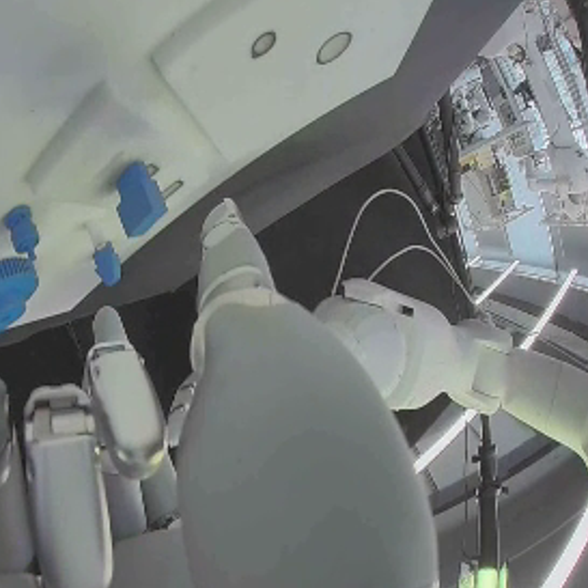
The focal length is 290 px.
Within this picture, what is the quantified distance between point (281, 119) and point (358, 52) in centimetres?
6.3

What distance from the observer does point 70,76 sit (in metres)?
0.07

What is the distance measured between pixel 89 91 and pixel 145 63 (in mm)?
22

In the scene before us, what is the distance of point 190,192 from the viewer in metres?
0.21

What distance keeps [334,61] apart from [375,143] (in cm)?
35.5

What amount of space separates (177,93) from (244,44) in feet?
0.10

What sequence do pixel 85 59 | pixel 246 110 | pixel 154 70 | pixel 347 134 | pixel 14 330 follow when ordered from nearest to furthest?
pixel 85 59, pixel 154 70, pixel 246 110, pixel 14 330, pixel 347 134

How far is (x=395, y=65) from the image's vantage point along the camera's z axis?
8.72 inches

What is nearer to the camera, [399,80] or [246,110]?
[246,110]

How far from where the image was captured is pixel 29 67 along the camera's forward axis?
52 mm

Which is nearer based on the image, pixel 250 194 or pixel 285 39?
pixel 285 39

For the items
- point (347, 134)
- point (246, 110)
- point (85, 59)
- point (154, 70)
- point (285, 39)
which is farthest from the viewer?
point (347, 134)

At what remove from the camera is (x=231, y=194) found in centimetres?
29.8

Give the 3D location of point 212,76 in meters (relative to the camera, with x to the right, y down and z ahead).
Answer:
(-0.029, -0.075, 0.110)

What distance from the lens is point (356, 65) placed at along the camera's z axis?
0.18 m

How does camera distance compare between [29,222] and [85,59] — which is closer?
[85,59]

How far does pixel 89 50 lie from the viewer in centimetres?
6.5

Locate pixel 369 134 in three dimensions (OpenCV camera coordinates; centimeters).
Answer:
(11.4, -17.9, 40.3)

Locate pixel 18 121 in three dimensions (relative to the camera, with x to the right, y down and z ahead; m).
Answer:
(-0.084, -0.052, 0.061)

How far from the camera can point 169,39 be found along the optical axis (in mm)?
86

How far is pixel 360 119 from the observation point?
318 mm

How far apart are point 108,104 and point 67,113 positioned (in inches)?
0.61

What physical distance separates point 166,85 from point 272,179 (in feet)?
0.81
